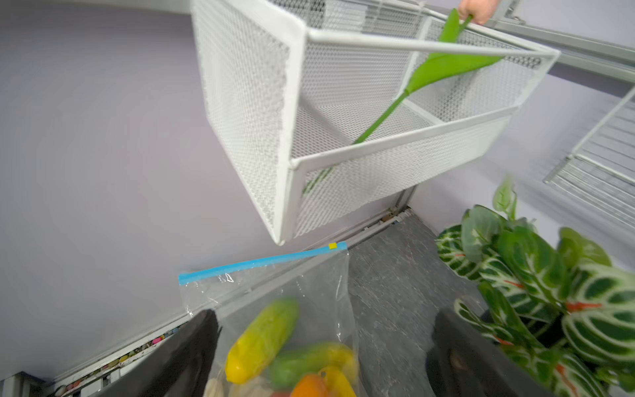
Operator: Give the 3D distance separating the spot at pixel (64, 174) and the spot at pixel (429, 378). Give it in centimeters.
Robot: 49.6
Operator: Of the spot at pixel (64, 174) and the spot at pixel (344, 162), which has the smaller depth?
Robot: spot at pixel (344, 162)
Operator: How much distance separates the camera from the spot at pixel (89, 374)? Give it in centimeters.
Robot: 30.3
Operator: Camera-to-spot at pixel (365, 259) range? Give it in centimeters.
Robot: 47.8
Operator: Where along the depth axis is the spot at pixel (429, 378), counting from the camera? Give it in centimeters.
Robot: 33.5
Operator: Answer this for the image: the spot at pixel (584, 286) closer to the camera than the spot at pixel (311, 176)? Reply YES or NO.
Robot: NO
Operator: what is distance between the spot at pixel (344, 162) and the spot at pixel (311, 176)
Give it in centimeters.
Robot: 1.9
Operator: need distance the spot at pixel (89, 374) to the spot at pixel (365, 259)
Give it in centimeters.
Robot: 45.8
